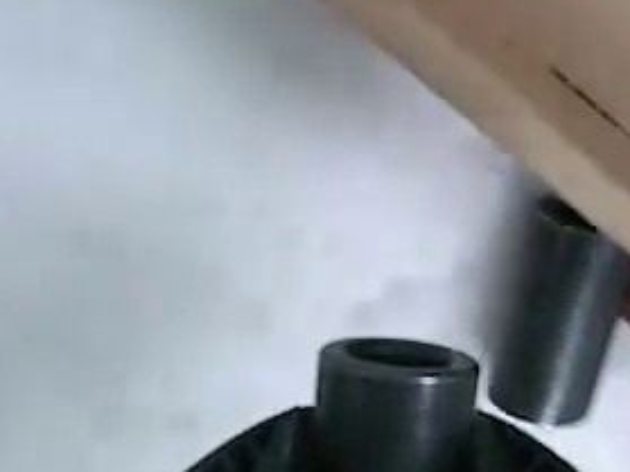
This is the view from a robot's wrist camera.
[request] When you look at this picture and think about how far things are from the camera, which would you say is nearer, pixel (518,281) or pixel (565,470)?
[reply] Pixel (565,470).
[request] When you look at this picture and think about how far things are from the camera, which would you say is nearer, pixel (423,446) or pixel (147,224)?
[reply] Pixel (423,446).
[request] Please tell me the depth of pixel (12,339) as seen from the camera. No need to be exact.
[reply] 18 centimeters.
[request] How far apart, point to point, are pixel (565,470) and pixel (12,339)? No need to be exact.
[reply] 10 centimeters.
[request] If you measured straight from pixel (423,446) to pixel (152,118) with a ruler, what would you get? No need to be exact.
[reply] 7 centimeters.
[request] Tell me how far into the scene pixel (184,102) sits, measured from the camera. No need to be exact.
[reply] 16 centimeters.
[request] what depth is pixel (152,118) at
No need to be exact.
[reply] 16 centimeters.
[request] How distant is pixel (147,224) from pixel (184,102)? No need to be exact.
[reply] 2 centimeters.
